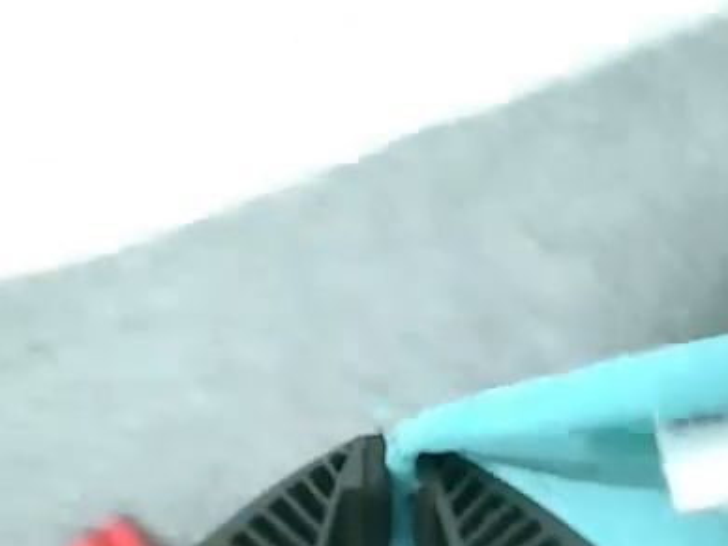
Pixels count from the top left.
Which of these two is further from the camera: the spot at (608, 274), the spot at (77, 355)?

the spot at (77, 355)

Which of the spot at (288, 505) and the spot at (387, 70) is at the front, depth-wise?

the spot at (288, 505)

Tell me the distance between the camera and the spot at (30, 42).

16.6 inches

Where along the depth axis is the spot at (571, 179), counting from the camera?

16.4 inches

